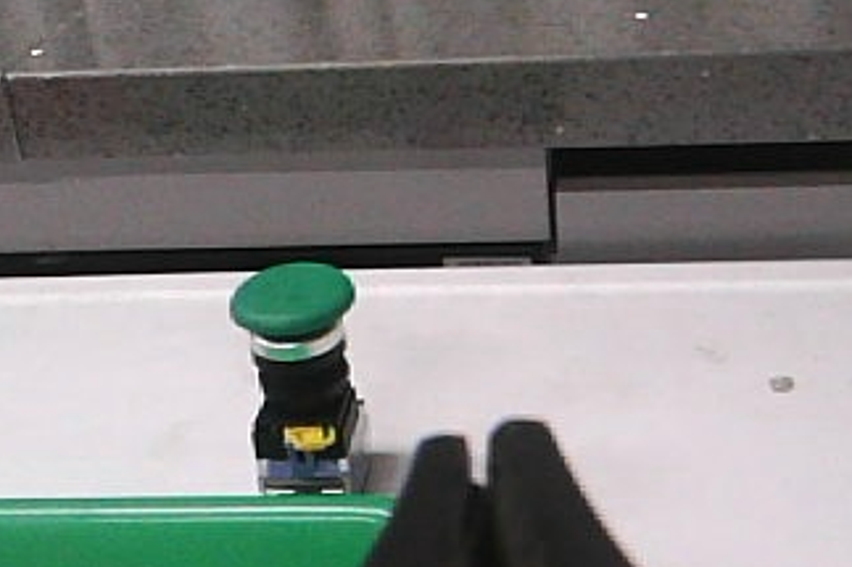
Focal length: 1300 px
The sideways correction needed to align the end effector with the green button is sixty-one millimetres left.
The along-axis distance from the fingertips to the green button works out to two hundred fifty-seven millimetres.
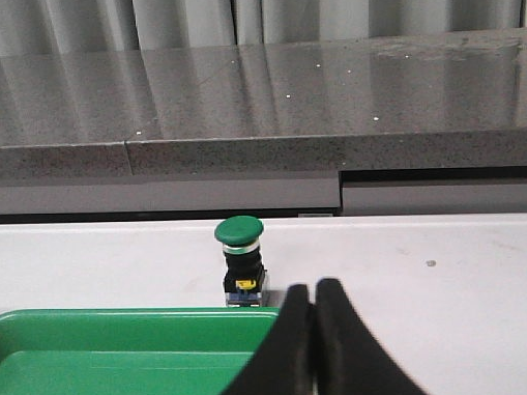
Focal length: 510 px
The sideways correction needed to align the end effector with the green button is fifty-nine millimetres left.
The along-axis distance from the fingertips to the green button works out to two hundred sixty-one millimetres.
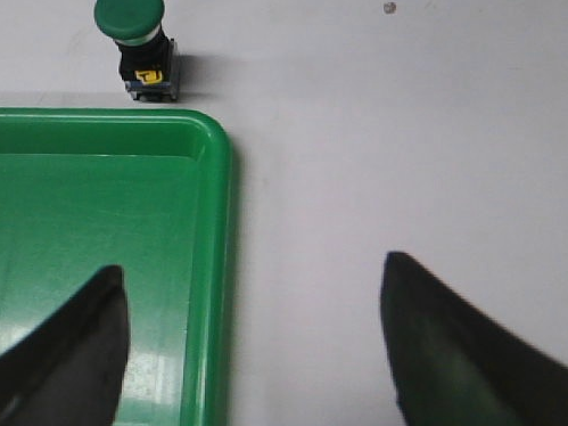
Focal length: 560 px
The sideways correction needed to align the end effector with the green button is sixty-nine millimetres left.
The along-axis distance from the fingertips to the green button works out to two hundred fourteen millimetres.
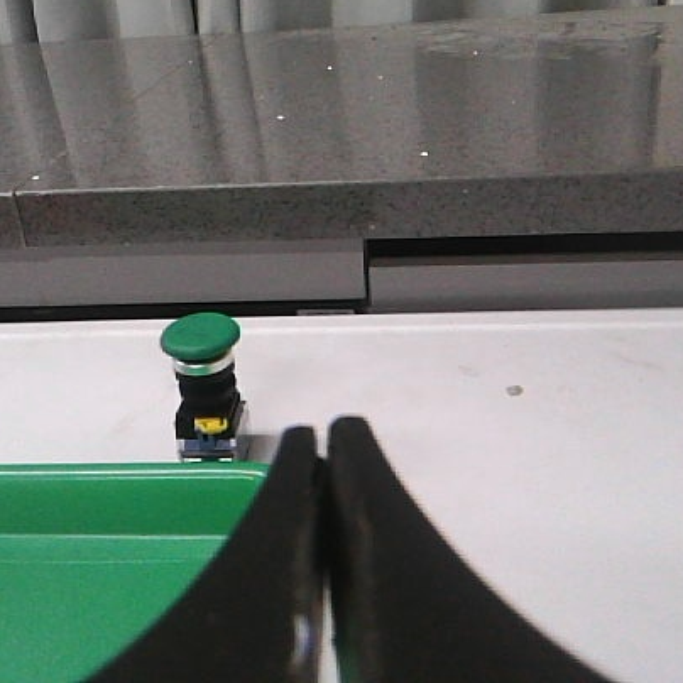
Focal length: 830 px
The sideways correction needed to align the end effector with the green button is fifty-eight millimetres left.
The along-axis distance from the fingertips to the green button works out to two hundred sixty millimetres.
